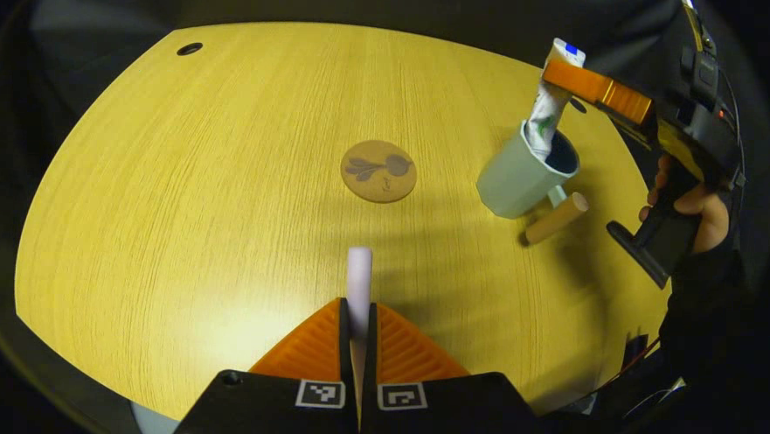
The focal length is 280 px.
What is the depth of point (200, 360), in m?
0.173
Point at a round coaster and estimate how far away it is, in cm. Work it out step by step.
Position in the image: (376, 165)
Edges: (344, 154), (411, 188)
Span in the image = sqrt((411 - 344)^2 + (188 - 154)^2) = 75 px
True span ≈ 8.7 cm
Distance = focal length * true span / span in the image = 280 * 8.7 / 75 = 32.5 cm
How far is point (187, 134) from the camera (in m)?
0.307
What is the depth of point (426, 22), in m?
0.498
